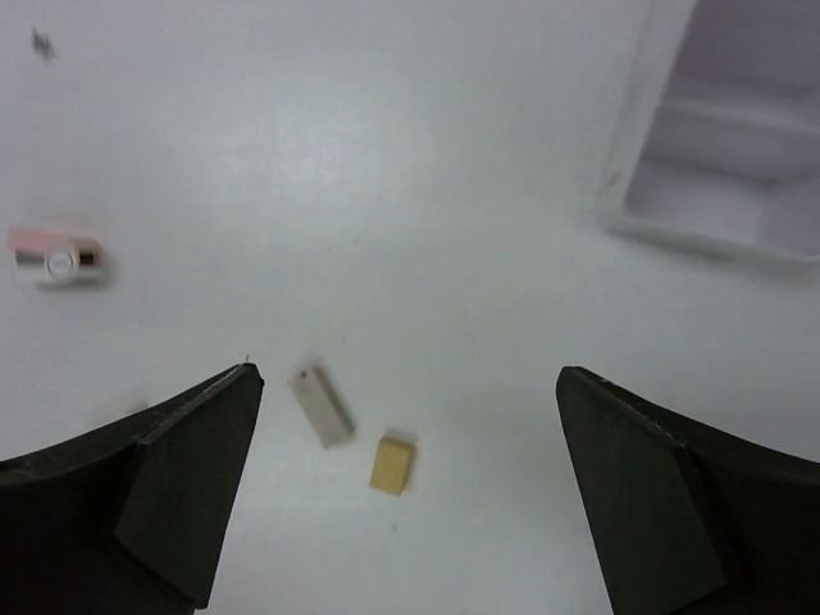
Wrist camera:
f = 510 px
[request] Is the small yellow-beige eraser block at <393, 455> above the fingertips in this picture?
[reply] no
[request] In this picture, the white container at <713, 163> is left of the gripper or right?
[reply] right
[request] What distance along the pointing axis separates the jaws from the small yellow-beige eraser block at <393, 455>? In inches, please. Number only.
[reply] 2.3
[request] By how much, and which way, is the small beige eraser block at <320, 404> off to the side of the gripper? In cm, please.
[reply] 5.7 to the left
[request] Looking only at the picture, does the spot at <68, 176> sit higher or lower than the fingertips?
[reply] higher
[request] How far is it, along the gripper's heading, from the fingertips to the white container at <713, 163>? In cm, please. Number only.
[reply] 15.6
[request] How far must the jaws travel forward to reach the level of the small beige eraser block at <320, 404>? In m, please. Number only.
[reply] 0.088
